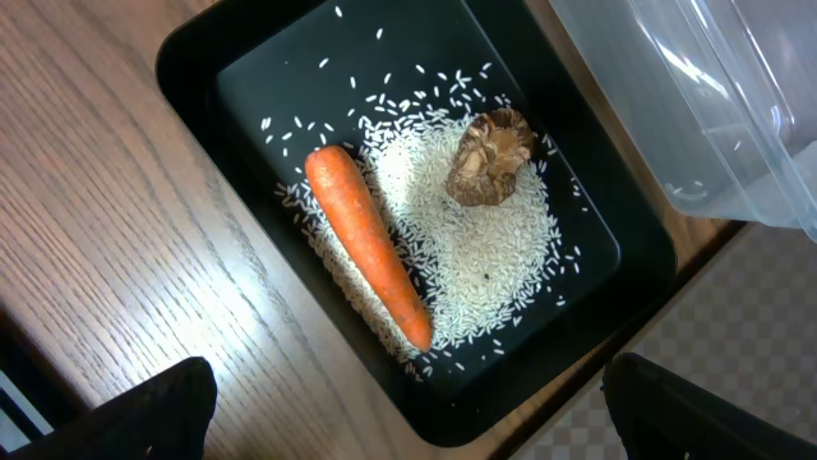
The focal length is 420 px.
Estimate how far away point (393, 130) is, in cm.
25.7
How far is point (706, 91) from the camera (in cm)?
19.9
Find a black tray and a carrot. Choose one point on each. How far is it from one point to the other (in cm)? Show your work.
Black tray: at (239, 74), depth ≈ 24.6 cm
Carrot: at (333, 174), depth ≈ 22.6 cm
Offset in the image plane ≈ 8.7 cm
Depth offset = 24.6 - 22.6 = 2.0 cm
Total distance = √(offset in the image plane² + depth offset²) = √(8.7² + 2.0²) = 8.9 cm
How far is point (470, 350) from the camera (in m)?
0.27
